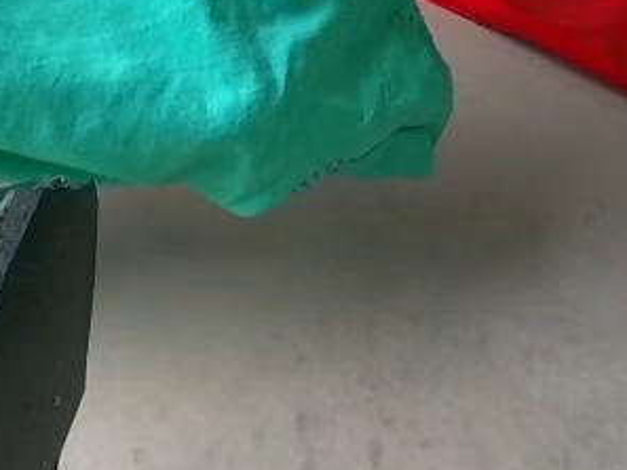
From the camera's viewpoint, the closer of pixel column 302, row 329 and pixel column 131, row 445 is pixel column 131, row 445.
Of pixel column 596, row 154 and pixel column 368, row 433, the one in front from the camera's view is pixel column 368, row 433.
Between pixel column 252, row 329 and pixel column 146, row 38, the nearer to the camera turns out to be pixel column 146, row 38.
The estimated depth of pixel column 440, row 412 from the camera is 21.4 cm.
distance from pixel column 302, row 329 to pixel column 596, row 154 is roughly 16.8 cm
